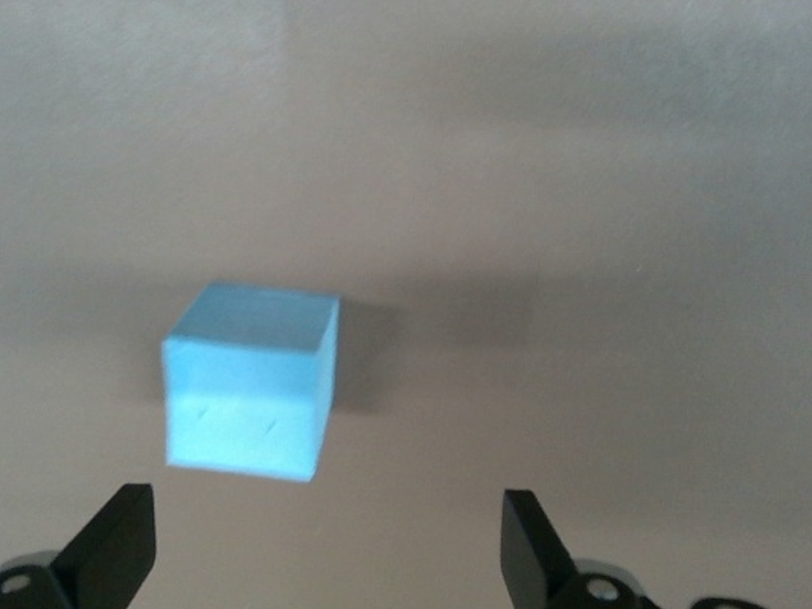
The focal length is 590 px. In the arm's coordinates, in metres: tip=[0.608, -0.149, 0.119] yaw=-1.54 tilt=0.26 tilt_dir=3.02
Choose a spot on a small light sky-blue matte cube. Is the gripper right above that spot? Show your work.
Small light sky-blue matte cube: at (250, 353)
Going straight down, the gripper lands at: (353, 342)
Error right in the picture ≈ -0.034 m
Error up in the picture ≈ 0.021 m
Picture right, in the arm's axes = (cos(yaw), sin(yaw)) = (cos(-1.54), sin(-1.54)) = (0.031, -1.000)
Picture up, in the arm's axes = (-sin(yaw), cos(yaw)) = (1.000, 0.031)
Move = error right × picture right + error up × picture up = -0.034 × (0.031, -1.000) + 0.021 × (1.000, 0.031) = (0.020, 0.035) m
Target = tip + move = (0.608, -0.149) + (0.020, 0.035) = (0.628, -0.114) m
Distance to move = √(0.020² + 0.035²) = 0.040 m
Lined up (within 0.02 m)? 0.040 ≥ 0.02, so no
